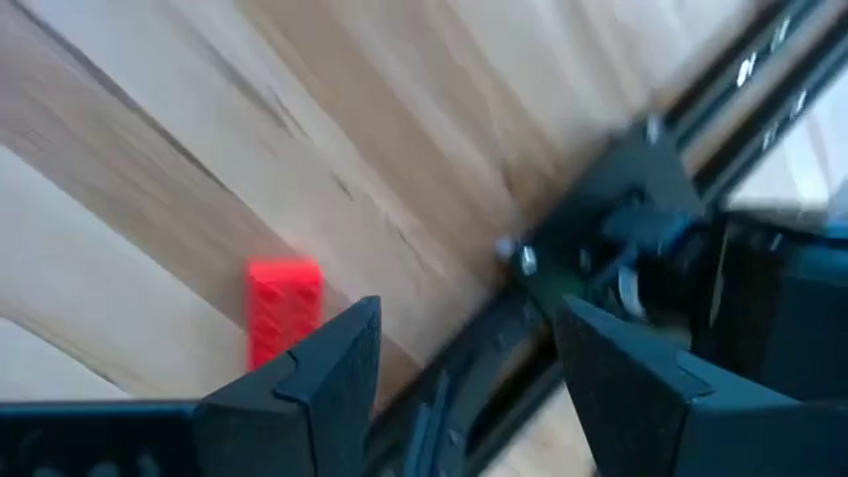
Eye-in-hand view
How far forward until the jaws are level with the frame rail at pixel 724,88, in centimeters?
19.9
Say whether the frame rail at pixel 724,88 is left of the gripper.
no
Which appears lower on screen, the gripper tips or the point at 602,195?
the gripper tips
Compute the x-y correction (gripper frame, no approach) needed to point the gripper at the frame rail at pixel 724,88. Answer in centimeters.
right: 17.9, up: 5.1
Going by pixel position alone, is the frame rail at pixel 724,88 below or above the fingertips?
above
